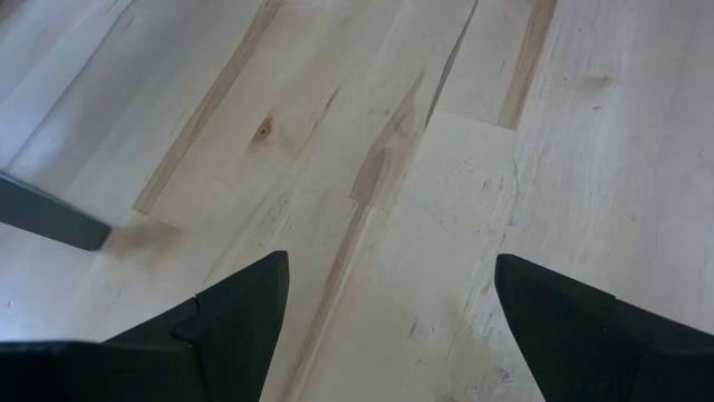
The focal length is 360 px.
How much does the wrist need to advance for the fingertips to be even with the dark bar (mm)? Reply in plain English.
The dark bar: 48 mm.

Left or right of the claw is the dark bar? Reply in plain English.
Left!

